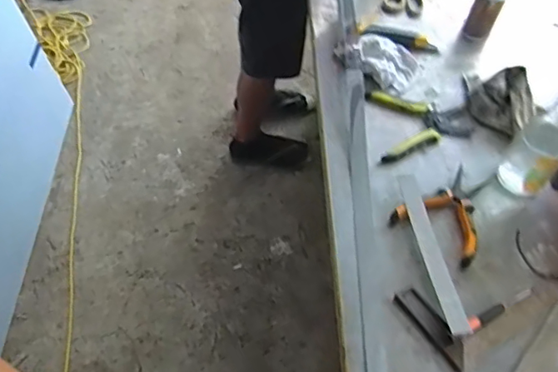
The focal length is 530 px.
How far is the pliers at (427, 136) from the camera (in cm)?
80.8
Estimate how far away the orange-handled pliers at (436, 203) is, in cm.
72.3
